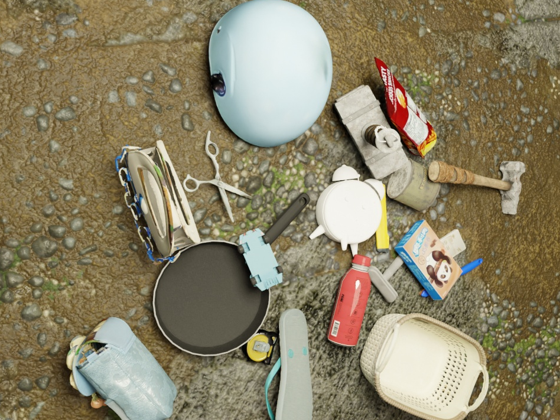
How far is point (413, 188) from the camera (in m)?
1.08
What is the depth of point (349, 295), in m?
1.04
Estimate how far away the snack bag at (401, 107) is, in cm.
107.1
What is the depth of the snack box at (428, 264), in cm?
114.5
